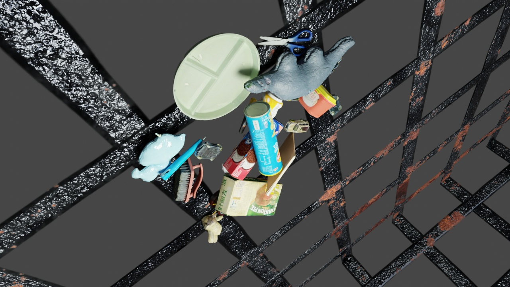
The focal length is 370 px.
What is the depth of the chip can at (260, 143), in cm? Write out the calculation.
Edges: (254, 102), (274, 175)
Physical size across the line of sight: about 20.6 cm
Apparent size = sqrt((274 - 254)^2 + (175 - 102)^2) = 76 px
Distance = focal length * physical size / apparent size = 370 * 20.6 / 76 = 100.3 cm
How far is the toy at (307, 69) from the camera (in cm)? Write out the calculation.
Edges: (244, 87), (354, 41)
Physical size across the line of sight: about 31.5 cm
Apparent size = sqrt((354 - 244)^2 + (87 - 41)^2) = 119 px
Distance = focal length * physical size / apparent size = 370 * 31.5 / 119 = 97.9 cm
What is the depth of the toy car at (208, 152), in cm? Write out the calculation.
Edges: (195, 150), (221, 150)
Physical size across the line of sight: about 7.2 cm
Apparent size = 221 - 195 = 26 px
Distance = focal length * physical size / apparent size = 370 * 7.2 / 26 = 102.5 cm
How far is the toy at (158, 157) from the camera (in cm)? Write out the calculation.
Edges: (182, 133), (145, 181)
Physical size across the line of sight: about 14.9 cm
Apparent size = sqrt((182 - 145)^2 + (181 - 133)^2) = 61 px
Distance = focal length * physical size / apparent size = 370 * 14.9 / 61 = 90.4 cm
